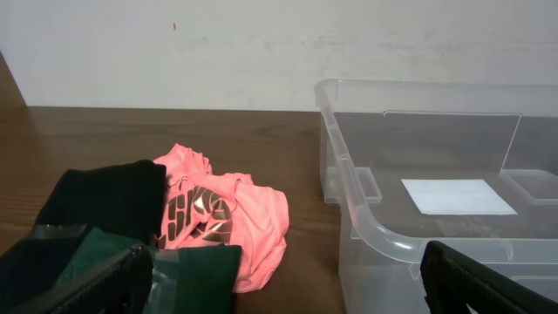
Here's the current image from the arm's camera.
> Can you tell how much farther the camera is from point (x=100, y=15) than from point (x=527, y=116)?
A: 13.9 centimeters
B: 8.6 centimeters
A: 13.9 centimeters
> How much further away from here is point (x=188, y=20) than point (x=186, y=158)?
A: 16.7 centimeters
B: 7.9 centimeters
A: 16.7 centimeters
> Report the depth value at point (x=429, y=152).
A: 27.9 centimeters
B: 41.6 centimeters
B: 41.6 centimeters
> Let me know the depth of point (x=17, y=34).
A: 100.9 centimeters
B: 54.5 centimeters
B: 54.5 centimeters
